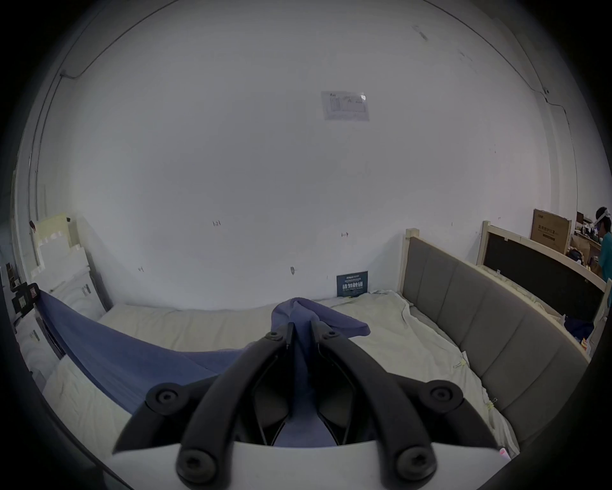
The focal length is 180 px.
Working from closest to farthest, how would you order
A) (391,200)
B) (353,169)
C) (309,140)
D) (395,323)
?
(395,323) < (309,140) < (353,169) < (391,200)

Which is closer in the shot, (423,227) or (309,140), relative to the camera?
(309,140)

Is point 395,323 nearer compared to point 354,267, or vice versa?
point 395,323

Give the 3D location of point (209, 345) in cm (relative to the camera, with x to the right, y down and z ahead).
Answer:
(-40.9, 42.2, 61.7)

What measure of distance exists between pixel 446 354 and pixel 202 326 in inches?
40.72

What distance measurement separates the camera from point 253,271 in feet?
2.893

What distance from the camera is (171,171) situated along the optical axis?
27.33 inches

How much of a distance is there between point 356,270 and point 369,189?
423 millimetres

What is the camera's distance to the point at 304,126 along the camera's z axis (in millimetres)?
702

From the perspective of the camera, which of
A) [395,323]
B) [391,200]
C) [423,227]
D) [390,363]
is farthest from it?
[423,227]

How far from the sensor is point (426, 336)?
20.44 inches

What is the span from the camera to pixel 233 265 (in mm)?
864

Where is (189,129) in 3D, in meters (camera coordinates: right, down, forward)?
(-0.567, -0.566, 0.641)

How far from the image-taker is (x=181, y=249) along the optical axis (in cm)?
81.4

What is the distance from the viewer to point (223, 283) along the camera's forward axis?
0.886 meters

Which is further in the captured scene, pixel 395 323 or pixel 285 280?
pixel 285 280

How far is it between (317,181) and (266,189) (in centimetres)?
23.2

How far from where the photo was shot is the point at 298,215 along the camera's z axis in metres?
0.823

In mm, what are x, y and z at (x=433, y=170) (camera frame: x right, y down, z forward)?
(714, -421, 798)

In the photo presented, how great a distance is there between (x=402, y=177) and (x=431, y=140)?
32.0 cm

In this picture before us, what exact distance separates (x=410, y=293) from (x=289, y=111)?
102.8 cm

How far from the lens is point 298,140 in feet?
2.368

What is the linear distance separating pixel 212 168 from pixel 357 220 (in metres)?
0.738
